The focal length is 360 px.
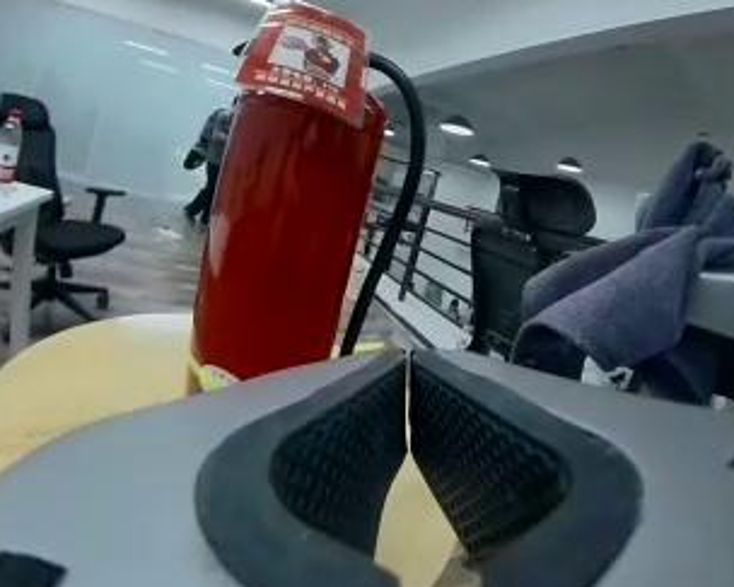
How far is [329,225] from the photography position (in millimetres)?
288

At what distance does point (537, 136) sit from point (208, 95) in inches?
190.40

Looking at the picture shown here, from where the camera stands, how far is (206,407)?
0.087m

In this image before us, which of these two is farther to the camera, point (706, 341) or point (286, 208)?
point (286, 208)

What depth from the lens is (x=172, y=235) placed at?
356.0 cm

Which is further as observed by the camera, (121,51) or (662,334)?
(121,51)

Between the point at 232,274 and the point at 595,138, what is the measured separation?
568.3 centimetres

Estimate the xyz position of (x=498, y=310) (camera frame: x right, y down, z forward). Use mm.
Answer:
(408, 66, 1126)

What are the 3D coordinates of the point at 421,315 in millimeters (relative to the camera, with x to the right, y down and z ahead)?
(425, 180, 2941)

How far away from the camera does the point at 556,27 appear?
1694 mm

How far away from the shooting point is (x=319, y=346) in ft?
1.091

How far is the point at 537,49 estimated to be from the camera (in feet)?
6.212

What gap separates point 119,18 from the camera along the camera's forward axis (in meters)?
3.506

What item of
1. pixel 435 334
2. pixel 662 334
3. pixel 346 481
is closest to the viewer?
pixel 346 481

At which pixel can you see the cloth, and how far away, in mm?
[648,274], 148 mm

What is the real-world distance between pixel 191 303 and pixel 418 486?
2272 mm

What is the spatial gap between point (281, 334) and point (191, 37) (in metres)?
5.506

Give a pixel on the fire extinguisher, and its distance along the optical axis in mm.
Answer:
(281, 213), 271 mm

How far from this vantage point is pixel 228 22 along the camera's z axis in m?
3.989
